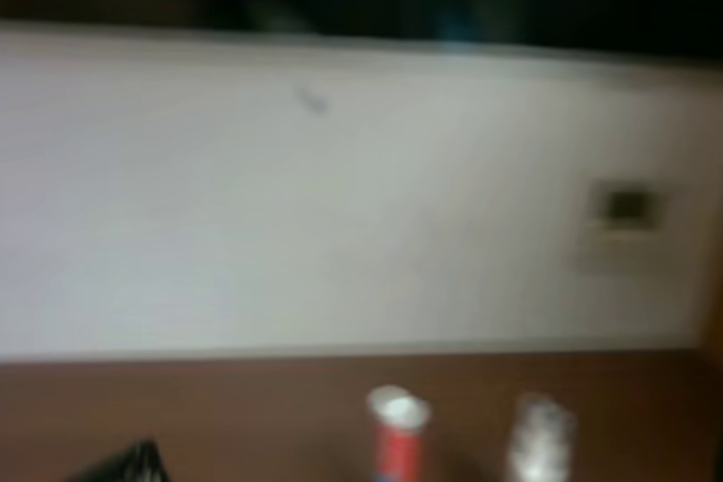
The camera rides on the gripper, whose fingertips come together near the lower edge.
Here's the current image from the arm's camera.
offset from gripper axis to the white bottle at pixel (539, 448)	0.093 m to the right, 0.220 m down
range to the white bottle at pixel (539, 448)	0.408 m
